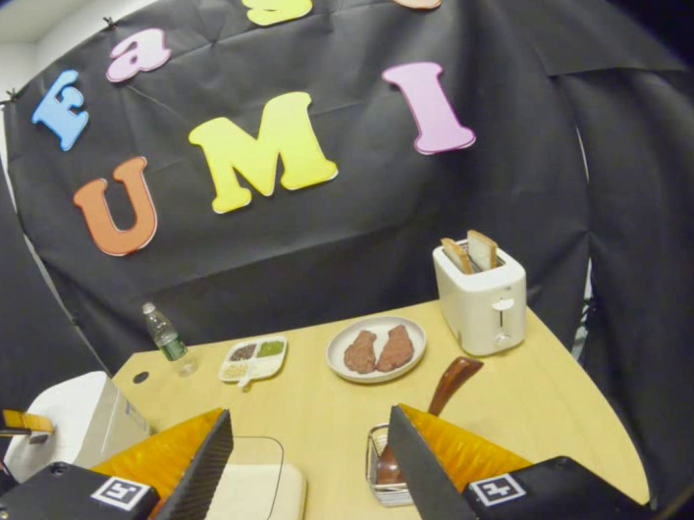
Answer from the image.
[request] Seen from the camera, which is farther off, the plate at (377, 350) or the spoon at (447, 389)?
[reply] The plate.
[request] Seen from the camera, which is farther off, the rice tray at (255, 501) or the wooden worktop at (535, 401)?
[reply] The wooden worktop.
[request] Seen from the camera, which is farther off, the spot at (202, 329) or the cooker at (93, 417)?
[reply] The spot at (202, 329).
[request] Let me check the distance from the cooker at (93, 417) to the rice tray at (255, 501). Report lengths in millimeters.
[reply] 280mm.
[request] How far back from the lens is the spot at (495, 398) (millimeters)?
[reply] 415mm.
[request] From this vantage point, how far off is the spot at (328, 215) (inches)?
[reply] 32.6in.
